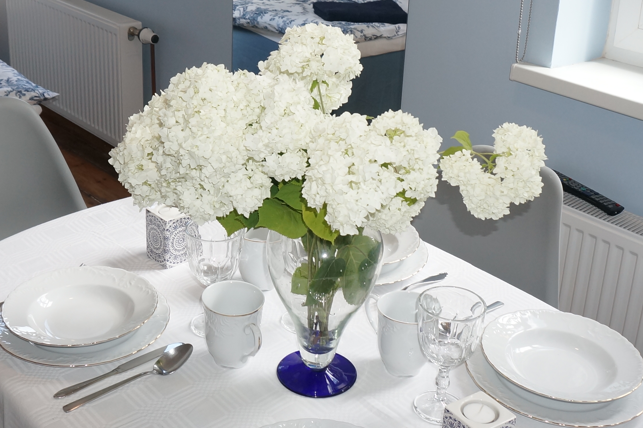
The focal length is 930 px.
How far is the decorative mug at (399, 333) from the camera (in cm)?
130.7
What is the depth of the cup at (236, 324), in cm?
129.8
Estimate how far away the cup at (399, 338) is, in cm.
130.7
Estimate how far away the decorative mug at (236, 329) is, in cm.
129.8
